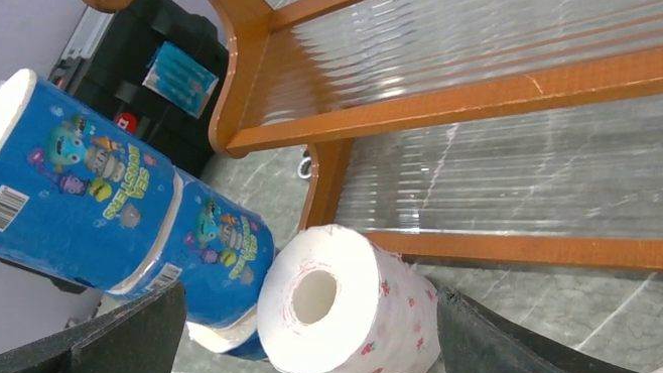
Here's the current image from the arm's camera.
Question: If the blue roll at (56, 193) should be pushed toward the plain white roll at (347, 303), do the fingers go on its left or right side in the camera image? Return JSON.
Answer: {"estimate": "left"}

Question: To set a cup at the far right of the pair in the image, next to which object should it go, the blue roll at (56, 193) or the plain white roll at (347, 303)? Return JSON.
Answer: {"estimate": "the plain white roll"}

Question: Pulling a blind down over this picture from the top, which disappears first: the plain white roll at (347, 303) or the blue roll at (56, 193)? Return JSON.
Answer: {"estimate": "the blue roll"}

